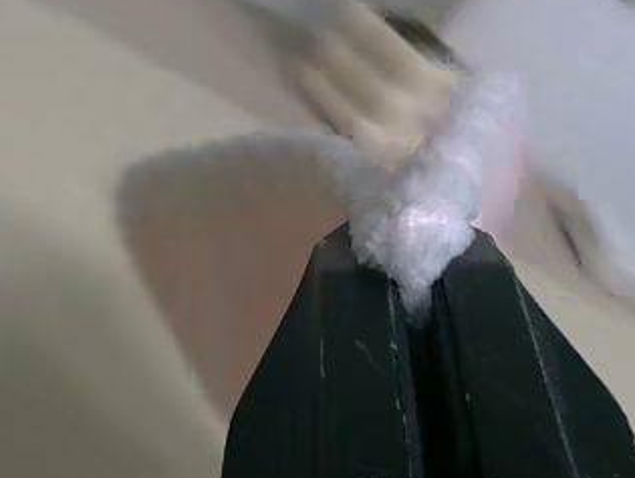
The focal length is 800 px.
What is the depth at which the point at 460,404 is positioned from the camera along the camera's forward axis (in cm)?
6.5

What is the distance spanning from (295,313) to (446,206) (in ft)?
0.067

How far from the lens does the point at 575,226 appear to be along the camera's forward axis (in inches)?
23.75

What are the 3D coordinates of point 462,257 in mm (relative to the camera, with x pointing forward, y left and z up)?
(79, -14, -2)

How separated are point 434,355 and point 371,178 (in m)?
0.026

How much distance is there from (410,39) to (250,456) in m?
0.487

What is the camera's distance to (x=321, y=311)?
0.237 feet

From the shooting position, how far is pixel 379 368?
0.221 ft

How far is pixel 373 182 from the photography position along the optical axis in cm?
9.0

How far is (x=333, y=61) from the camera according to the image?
50.7 cm

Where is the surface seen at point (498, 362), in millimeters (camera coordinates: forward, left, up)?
(68, -15, -10)

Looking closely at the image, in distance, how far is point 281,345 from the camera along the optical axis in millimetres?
71

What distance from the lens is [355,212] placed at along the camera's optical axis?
0.085m

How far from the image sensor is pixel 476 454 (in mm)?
62

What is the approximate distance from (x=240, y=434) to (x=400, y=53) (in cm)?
46.1

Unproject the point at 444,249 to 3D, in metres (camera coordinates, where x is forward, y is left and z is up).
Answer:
(0.078, -0.012, -0.001)

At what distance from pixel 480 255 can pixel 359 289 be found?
0.044ft
